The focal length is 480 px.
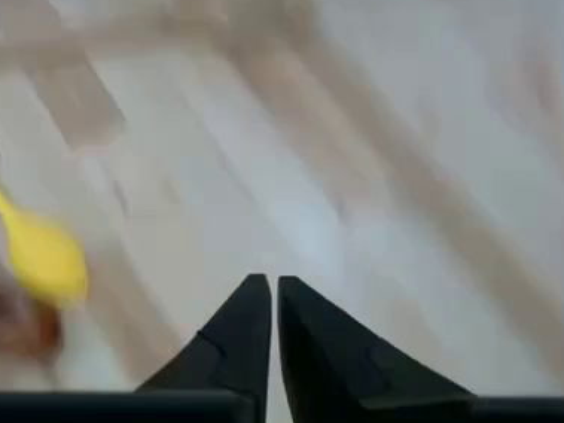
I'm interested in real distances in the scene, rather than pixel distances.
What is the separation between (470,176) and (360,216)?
0.087m

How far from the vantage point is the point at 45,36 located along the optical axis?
1.180 feet

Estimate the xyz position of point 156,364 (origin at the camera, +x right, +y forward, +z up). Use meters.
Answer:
(-0.078, 0.295, -0.095)

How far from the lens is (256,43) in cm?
37.8

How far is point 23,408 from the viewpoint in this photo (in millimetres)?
33

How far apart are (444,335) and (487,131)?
0.509ft

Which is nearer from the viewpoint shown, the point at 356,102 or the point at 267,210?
the point at 267,210

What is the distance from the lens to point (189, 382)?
60 millimetres

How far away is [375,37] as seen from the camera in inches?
15.39

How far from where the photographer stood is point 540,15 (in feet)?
1.359

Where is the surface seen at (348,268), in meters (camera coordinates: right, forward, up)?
(0.043, 0.329, -0.038)

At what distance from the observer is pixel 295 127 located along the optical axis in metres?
0.358

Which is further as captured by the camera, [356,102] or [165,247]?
[356,102]

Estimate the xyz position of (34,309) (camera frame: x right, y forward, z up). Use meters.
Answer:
(-0.156, 0.290, -0.062)

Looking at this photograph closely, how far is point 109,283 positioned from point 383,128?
223 millimetres

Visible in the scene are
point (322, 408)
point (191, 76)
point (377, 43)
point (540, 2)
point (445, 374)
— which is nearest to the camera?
point (322, 408)

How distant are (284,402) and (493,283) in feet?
0.522

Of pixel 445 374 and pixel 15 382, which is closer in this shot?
pixel 15 382

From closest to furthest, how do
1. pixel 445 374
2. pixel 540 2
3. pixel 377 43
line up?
pixel 445 374
pixel 377 43
pixel 540 2

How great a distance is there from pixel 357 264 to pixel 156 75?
20.3 centimetres

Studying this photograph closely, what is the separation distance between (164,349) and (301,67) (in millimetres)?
229

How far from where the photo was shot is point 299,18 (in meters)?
0.389

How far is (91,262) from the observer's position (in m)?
0.310
